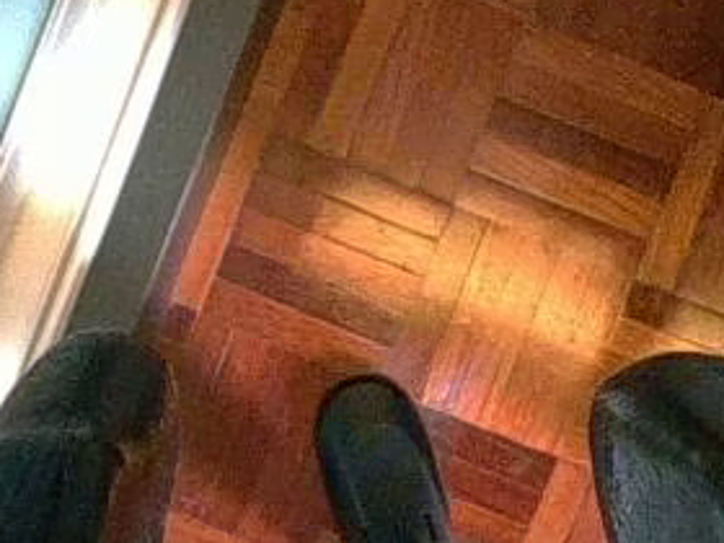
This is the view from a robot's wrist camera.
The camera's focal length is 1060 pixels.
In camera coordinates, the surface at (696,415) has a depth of 0.086 meters.
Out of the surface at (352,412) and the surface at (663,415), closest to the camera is the surface at (663,415).
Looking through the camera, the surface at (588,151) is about 0.686 meters away.
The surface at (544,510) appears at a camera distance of 0.688 meters.
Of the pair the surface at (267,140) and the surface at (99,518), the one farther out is the surface at (267,140).
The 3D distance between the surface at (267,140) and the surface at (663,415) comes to 0.610 meters.
